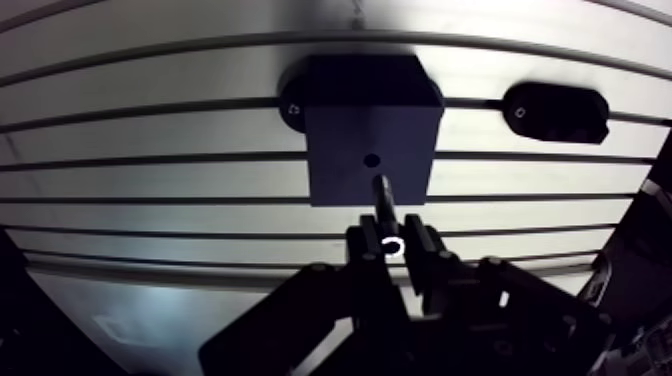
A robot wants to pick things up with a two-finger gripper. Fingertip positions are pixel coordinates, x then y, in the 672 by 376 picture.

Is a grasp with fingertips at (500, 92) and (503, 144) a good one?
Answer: No

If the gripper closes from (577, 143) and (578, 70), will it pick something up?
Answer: Yes

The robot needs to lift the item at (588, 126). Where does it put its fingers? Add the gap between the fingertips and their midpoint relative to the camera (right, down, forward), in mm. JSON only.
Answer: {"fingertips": [[561, 145], [608, 75]], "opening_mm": 75, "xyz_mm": [215, -66, 255]}

